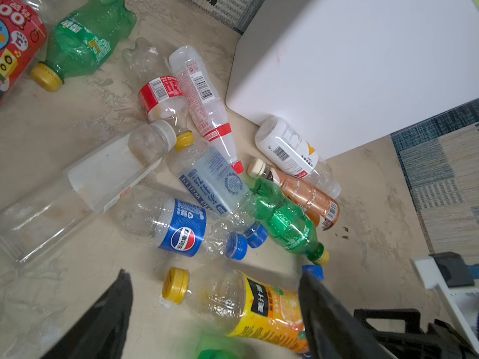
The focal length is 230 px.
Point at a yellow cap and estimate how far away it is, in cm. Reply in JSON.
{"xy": [175, 284], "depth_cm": 23.1}
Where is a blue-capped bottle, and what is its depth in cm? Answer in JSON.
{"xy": [166, 223], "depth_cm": 23.6}
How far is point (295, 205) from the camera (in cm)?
34.0
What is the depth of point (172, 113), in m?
0.302
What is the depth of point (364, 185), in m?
0.564
